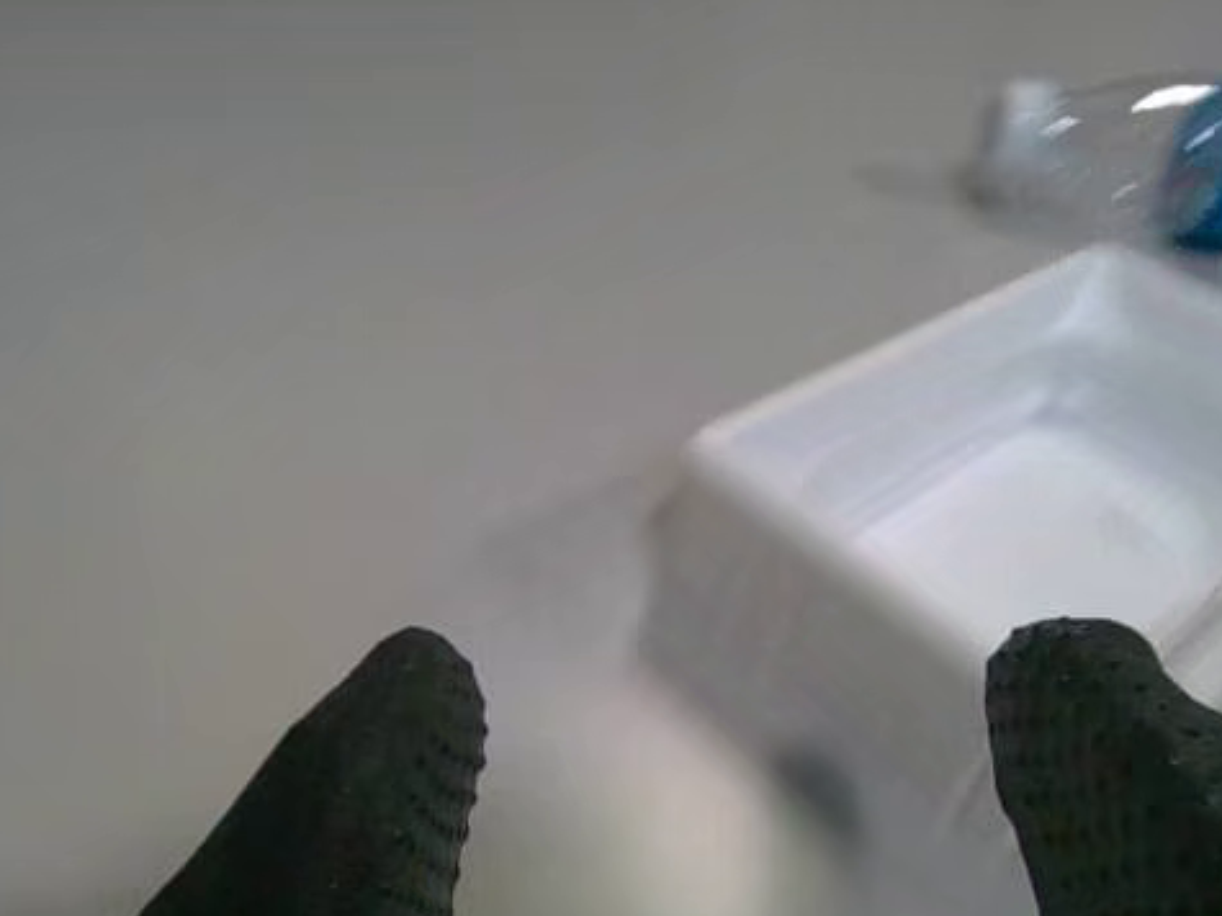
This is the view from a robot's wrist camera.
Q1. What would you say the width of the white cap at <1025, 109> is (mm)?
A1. Something like 20 mm.

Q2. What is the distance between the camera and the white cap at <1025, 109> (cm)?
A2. Around 33.6 cm.

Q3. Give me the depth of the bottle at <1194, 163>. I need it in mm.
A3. Around 335 mm.

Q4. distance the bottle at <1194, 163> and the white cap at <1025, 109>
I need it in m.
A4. Looks like 0.057 m.

